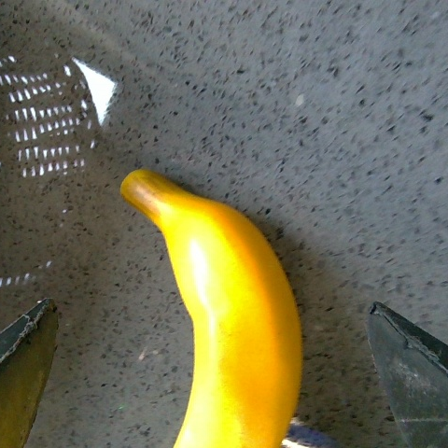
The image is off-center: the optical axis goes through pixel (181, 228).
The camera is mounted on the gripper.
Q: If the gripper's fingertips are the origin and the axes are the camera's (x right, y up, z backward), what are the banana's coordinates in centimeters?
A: (0.8, 0.7, -2.2)
